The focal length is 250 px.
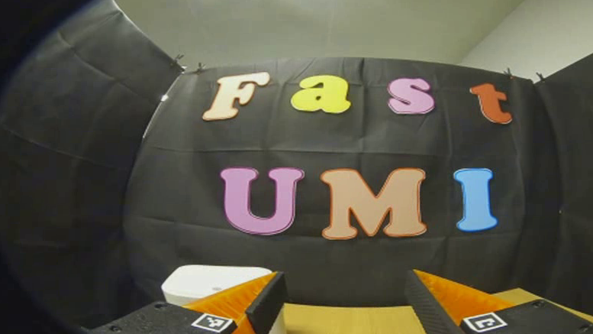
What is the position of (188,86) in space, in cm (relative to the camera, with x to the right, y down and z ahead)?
(-54.9, -43.6, 103.4)

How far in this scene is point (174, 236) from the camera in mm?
831

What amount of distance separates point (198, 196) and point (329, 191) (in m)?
0.497

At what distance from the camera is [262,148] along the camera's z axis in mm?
855

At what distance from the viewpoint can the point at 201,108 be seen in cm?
97.6

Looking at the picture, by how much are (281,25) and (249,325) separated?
219.6 cm

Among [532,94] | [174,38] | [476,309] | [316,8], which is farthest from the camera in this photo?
[174,38]

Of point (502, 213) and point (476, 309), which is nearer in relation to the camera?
point (476, 309)

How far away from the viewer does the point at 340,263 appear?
2.370ft

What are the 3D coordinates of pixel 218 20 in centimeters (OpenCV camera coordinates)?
(-78.2, -145.0, 167.8)

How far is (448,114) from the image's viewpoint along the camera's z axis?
0.718m

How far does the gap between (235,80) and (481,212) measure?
1155 millimetres

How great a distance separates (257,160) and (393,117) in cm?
52.0

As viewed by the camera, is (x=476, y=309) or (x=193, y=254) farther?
(x=193, y=254)

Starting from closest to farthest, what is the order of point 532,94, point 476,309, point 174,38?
point 476,309, point 532,94, point 174,38

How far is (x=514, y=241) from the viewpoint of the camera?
516mm

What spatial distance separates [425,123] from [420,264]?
22.15 inches

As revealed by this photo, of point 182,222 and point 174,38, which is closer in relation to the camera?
point 182,222

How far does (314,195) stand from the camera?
0.772 meters

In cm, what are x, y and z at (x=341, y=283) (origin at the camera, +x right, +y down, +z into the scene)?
(13.4, 44.4, 71.3)

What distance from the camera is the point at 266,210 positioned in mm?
803

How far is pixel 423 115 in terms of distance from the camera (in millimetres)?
776

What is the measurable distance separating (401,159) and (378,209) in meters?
0.203
